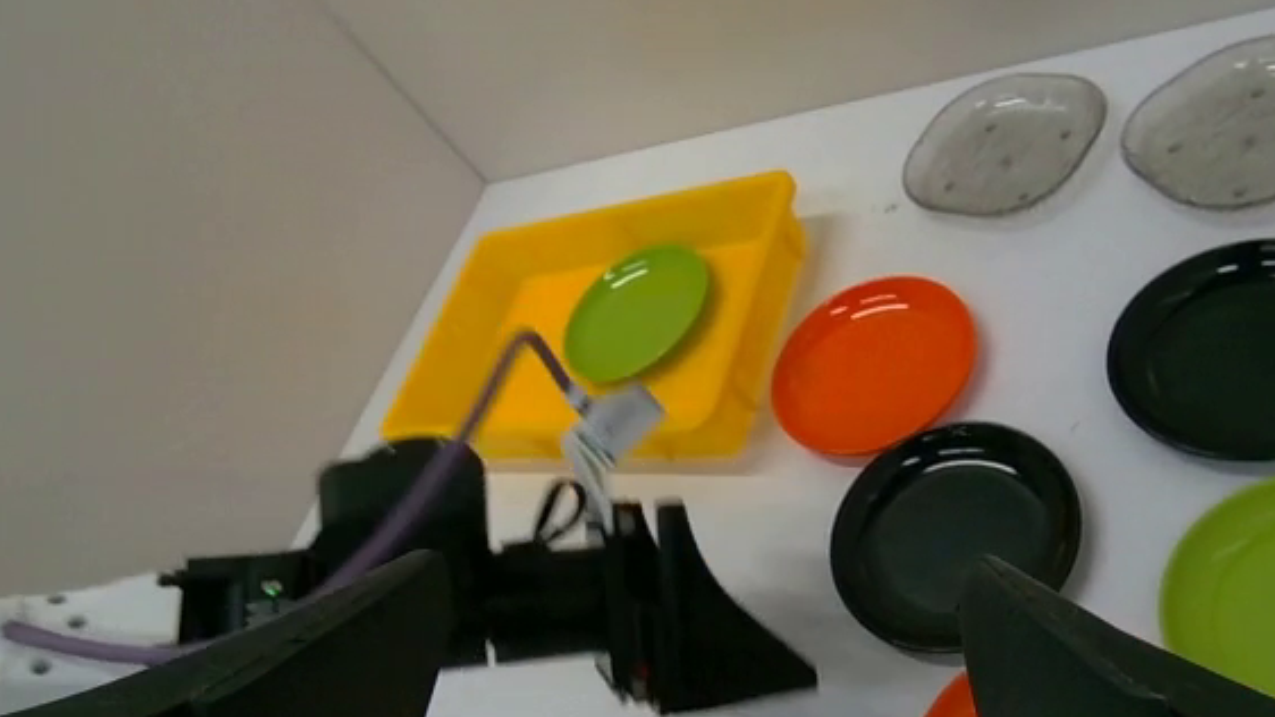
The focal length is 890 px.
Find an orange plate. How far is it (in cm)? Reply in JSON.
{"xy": [874, 366], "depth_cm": 63.4}
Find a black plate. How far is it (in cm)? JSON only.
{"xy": [1262, 348], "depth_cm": 50.1}
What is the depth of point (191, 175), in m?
0.811
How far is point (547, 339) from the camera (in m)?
0.853
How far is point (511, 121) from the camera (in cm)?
98.4
